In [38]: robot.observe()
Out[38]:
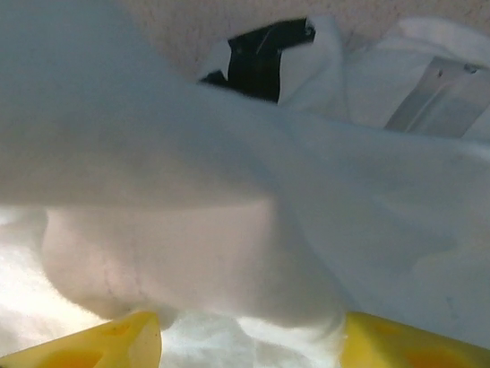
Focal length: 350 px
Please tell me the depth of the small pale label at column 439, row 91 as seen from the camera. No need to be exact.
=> 19 cm
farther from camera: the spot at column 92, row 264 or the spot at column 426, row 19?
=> The spot at column 426, row 19
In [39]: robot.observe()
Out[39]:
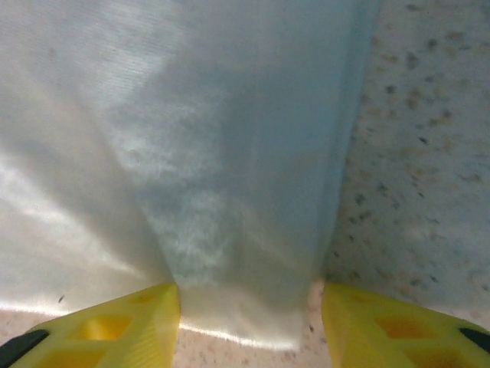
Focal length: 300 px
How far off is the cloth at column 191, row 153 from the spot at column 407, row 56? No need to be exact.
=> 5 cm
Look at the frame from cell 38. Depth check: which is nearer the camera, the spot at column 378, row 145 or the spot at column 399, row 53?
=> The spot at column 378, row 145
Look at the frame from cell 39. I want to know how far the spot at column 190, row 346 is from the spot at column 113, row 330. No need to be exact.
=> 4 cm
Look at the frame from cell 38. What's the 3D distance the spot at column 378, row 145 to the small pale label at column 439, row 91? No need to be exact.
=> 6 cm
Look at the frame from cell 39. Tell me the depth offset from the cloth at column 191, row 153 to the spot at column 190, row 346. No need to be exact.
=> 3 cm
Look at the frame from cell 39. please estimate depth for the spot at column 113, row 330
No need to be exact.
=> 7 cm
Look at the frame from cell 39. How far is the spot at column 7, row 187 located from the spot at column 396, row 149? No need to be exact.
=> 11 cm
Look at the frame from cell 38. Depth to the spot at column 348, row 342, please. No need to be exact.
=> 8 cm
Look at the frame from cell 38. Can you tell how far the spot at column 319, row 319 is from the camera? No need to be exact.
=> 9 cm
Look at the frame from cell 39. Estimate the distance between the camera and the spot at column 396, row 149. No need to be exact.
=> 7 cm
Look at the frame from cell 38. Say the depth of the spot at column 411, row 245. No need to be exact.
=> 16 cm
